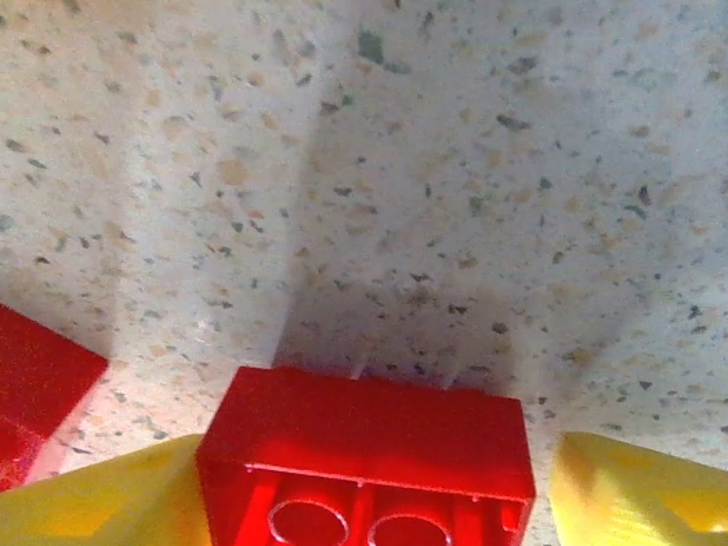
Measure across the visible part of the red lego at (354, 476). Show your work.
Actual size ≈ 5.0 cm
Edges: (200, 476), (532, 476)
Apparent size = 532 − 200 = 332 px
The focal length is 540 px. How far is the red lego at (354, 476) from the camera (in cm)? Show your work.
Distance = focal length × actual size ÷ apparent size = 540 × 5.0 ÷ 332 = 8.1 cm
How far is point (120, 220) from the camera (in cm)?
8.6
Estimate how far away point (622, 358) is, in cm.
8.8
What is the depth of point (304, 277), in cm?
8.7
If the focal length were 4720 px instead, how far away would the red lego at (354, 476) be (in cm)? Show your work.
Distance = focal length × actual size ÷ apparent size = 4720 × 5.0 ÷ 332 = 71.1 cm
